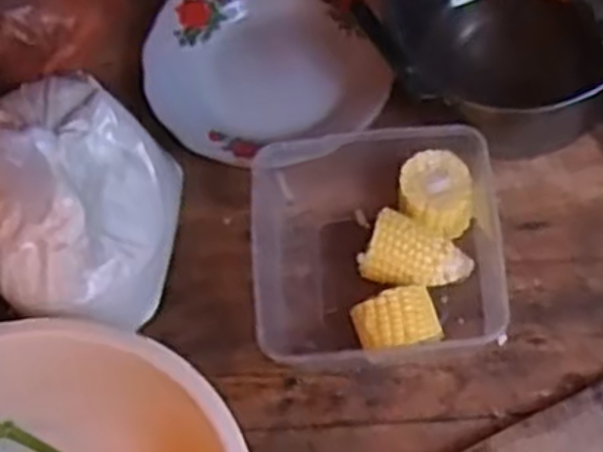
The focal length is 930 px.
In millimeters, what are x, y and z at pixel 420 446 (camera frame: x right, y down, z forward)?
(76, 142, 584)

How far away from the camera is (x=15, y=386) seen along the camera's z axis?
0.581 meters

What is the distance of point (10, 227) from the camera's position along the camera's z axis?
53.7 cm

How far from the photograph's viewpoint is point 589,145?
66.0 centimetres

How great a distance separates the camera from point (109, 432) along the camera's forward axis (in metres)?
0.575

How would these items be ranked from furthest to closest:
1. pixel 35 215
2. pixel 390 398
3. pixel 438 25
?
pixel 438 25 > pixel 390 398 > pixel 35 215

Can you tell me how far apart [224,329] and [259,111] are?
18.4 cm

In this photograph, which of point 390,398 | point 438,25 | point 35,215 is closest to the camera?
point 35,215

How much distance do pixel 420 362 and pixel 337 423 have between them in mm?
68

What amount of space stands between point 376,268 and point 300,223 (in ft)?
0.293

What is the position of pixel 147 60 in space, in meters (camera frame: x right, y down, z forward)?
(-0.108, -0.115, 0.696)

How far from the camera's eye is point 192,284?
64.8 cm

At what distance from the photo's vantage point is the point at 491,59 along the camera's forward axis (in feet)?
2.330

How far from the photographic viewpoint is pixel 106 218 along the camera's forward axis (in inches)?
22.79

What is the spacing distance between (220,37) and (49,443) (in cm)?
32.6

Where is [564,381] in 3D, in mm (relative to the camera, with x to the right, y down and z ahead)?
(170, 100, 586)

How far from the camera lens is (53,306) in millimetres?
562

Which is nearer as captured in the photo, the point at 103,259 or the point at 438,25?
the point at 103,259

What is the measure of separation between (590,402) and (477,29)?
0.297 meters

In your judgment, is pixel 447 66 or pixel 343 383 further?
pixel 447 66

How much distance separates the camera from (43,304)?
0.563 metres

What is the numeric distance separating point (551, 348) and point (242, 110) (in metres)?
0.296

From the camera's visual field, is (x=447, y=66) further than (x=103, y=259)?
Yes
